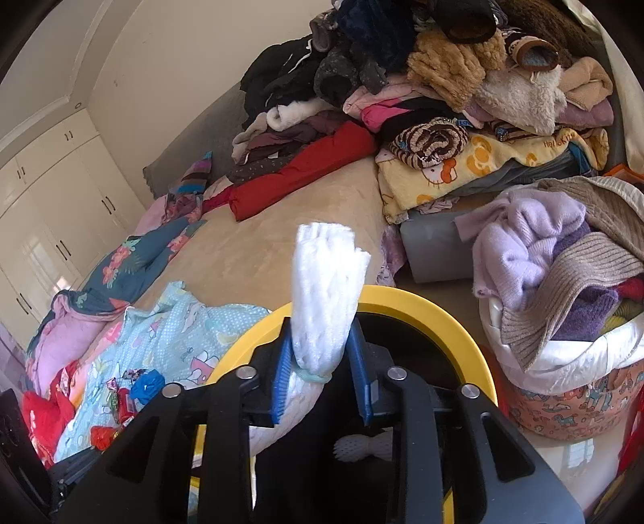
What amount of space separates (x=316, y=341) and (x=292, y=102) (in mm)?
857

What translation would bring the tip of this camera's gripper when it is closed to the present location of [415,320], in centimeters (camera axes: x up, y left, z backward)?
(-0.9, -7.7, -5.9)

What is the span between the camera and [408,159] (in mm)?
575

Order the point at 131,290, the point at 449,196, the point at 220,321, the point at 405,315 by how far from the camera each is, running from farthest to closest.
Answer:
the point at 131,290, the point at 449,196, the point at 220,321, the point at 405,315

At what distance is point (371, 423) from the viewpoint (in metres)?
0.062

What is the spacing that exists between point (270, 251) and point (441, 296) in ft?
1.684

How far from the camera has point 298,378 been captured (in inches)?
4.15

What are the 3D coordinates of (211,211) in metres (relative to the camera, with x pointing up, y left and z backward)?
(0.302, 0.615, -1.276)

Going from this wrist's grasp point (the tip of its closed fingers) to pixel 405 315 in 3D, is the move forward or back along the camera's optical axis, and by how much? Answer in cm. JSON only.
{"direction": "forward", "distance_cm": 6.9}

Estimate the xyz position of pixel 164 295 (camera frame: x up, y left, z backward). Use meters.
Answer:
(-0.071, 0.365, -0.495)

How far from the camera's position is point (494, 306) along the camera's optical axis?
0.970 ft

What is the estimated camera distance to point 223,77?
1.261m

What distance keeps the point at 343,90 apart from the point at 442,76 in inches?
11.55

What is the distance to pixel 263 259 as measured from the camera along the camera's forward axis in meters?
0.465

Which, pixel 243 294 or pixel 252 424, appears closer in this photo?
pixel 252 424

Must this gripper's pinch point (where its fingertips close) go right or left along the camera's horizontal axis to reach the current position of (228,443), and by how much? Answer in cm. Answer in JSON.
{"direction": "left", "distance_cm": 2.3}

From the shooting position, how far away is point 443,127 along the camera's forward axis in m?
0.482

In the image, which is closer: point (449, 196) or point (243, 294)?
point (243, 294)

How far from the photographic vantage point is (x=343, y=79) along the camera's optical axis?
55.2 cm

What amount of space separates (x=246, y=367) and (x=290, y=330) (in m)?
0.030

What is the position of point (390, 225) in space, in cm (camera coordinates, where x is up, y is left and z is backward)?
(12.3, -21.8, -74.1)

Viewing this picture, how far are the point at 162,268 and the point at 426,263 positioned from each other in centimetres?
100.2

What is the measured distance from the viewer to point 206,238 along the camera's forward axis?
86.1 centimetres

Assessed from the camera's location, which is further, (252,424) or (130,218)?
(130,218)

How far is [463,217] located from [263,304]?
1.702 ft

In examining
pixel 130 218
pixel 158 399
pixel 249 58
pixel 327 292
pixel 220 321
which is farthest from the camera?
pixel 130 218

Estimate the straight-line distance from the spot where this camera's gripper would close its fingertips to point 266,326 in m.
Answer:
0.152
